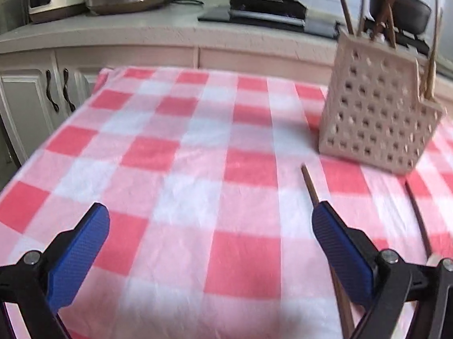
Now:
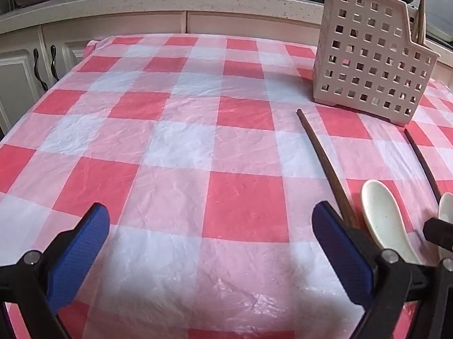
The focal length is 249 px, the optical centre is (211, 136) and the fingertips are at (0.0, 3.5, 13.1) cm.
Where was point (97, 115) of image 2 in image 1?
[109, 161]
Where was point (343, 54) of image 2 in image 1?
[350, 110]
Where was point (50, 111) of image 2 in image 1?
[63, 150]
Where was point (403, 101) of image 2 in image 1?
[406, 154]
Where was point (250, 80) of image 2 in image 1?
[258, 128]
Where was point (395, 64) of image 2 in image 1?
[401, 120]
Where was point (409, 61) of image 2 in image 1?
[414, 117]
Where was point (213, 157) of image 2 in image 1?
[218, 215]
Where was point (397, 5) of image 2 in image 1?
[407, 61]
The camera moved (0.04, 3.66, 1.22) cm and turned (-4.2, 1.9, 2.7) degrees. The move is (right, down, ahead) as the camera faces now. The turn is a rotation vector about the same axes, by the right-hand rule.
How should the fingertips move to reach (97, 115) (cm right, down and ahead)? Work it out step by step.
Match in image 1: (109, 161)
Lens distortion: too large to triangulate
Depth: about 24.4 cm
Right of the camera: about -12.1 cm
Down from the camera: about -2.2 cm
Offset = (right, down, depth) - fingertips = (-12.1, -2.2, 24.4) - (0.0, 3.5, 13.1) = (-12.1, -5.7, 11.3) cm
Would closing now pinch that exact spot? no
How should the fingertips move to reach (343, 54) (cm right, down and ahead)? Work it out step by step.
Match in image 1: (350, 110)
Lens distortion: too large to triangulate
Depth: about 23.2 cm
Right of the camera: about 14.3 cm
Down from the camera: about -9.0 cm
Offset = (right, down, depth) - fingertips = (14.3, -9.0, 23.2) - (0.0, 3.5, 13.1) = (14.3, -12.5, 10.1) cm
Would closing now pinch that exact spot? no
